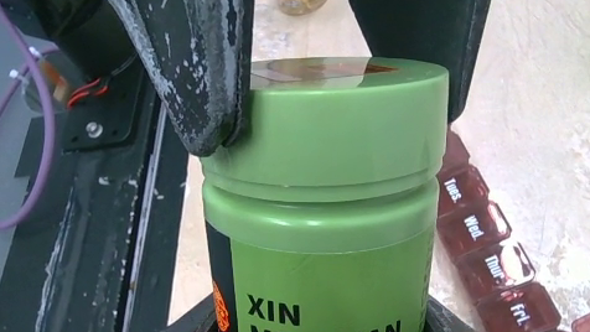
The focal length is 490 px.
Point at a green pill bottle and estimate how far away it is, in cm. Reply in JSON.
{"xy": [321, 201], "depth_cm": 7.9}
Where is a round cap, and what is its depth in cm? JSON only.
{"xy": [346, 129], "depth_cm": 7.5}
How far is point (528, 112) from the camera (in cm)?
34.1
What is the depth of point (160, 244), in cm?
37.4
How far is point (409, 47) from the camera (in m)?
0.108
